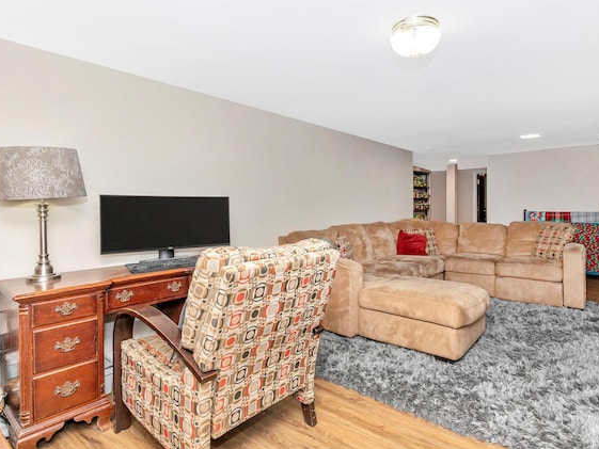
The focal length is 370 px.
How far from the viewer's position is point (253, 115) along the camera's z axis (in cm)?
375

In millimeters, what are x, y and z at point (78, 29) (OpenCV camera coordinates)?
(-1243, -1100, 2171)

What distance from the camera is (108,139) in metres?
2.73

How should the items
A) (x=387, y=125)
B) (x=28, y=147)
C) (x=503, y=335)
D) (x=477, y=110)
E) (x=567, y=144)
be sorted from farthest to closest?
(x=567, y=144)
(x=387, y=125)
(x=477, y=110)
(x=503, y=335)
(x=28, y=147)

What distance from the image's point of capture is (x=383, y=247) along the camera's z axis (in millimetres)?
5022

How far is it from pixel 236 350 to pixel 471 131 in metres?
4.49

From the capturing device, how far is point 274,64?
103 inches

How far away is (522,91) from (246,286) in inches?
122

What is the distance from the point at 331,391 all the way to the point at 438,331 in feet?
3.07

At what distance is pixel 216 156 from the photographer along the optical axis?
343 cm

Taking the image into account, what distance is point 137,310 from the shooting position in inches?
68.6

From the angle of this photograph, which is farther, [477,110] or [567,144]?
[567,144]

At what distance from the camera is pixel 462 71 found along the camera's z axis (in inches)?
107

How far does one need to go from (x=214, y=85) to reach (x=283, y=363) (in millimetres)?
2314

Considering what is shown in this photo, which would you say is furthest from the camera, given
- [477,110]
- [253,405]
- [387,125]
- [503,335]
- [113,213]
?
[387,125]

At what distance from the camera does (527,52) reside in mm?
2376

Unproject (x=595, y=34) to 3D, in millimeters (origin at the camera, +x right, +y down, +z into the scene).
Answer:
(1724, -1107, 2116)

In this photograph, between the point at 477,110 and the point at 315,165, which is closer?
the point at 477,110

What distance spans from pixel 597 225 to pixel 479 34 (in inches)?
203

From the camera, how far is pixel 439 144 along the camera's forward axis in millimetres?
5731

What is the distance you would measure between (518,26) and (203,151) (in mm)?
2472

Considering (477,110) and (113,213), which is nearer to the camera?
(113,213)

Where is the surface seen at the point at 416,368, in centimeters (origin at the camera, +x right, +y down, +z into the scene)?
(82, 101, 257)
